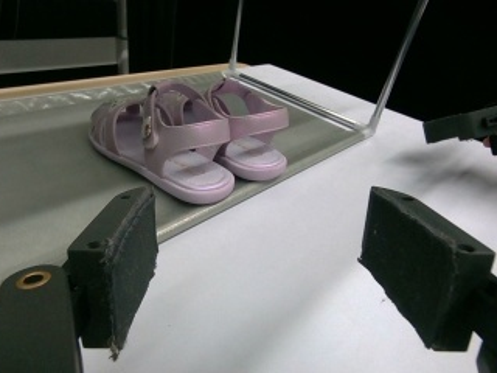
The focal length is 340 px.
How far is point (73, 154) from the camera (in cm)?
30.3
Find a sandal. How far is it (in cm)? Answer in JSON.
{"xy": [162, 132], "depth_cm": 24.4}
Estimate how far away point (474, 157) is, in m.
0.425
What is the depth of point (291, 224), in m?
0.269
